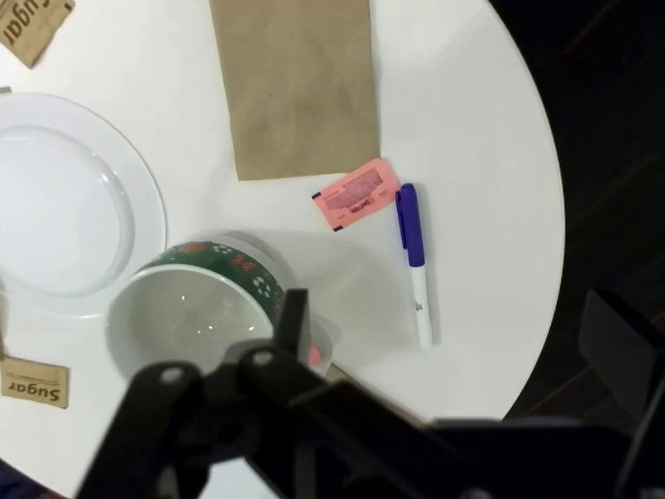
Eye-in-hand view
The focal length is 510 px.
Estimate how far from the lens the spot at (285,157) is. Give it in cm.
37.6 cm

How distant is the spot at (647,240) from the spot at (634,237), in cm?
2.9 cm

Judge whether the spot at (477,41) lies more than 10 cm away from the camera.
yes

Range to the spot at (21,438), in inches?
20.1 in

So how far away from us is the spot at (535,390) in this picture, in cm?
129.0 cm

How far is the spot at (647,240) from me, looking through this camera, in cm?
110.6 cm

